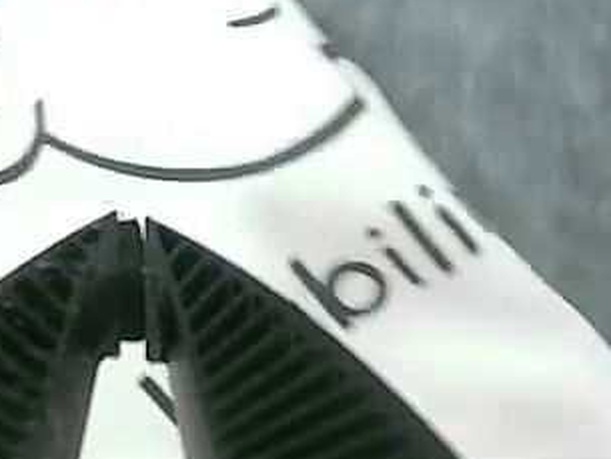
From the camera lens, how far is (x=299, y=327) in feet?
0.375

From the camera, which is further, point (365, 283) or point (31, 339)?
point (365, 283)

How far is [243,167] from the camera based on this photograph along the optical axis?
0.182 metres

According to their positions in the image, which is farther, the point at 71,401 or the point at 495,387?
the point at 495,387

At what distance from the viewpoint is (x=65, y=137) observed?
0.174m

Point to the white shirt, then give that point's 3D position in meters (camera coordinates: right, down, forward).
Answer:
(161, 67), at (-0.028, -0.032, 0.175)

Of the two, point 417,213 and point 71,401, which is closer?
point 71,401

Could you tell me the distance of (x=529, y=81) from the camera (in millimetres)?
197

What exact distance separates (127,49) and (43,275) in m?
0.069

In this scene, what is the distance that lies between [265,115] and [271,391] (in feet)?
0.288

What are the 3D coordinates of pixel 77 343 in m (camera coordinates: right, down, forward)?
(-0.028, 0.014, 0.111)

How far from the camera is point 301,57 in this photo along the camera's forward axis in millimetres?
181

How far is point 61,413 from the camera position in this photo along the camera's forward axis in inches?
4.03

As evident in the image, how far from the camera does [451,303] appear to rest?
0.630ft

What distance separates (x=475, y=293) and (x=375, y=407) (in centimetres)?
9.5

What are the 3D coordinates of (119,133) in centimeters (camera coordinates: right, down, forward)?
(-3.7, -1.9, 17.6)

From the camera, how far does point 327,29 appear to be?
18.4 centimetres

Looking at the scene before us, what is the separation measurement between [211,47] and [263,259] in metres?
0.044
